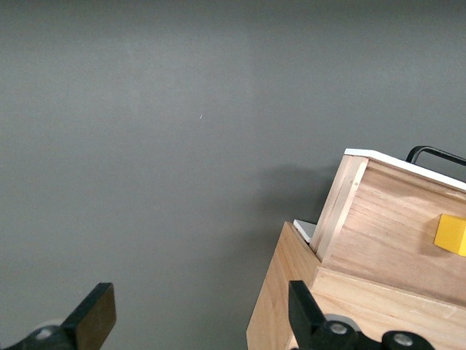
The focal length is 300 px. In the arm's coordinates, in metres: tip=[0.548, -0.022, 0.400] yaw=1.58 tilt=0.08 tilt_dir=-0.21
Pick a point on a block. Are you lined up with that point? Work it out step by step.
Block: pixel (450, 233)
Spot straight below the gripper: (220, 185)
Error right in the picture: about 0.344 m
Error up in the picture: about -0.059 m
Picture right, in the arm's axes = (cos(yaw), sin(yaw)) = (cos(1.58), sin(1.58)) = (-0.009, 1.000)
Picture up, in the arm's axes = (-sin(yaw), cos(yaw)) = (-1.000, -0.009)
Move = error right * picture right + error up * picture up = 0.344 * (-0.009, 1.000) + (-0.059) * (-1.000, -0.009) = (0.056, 0.345) m
Target = tip + move = (0.548, -0.022) + (0.056, 0.345) = (0.604, 0.323) m
Distance to move = sqrt(0.056^2 + 0.345^2) = 0.350 m
Lined up (within 0.02 m)? 0.350 >= 0.02, so no
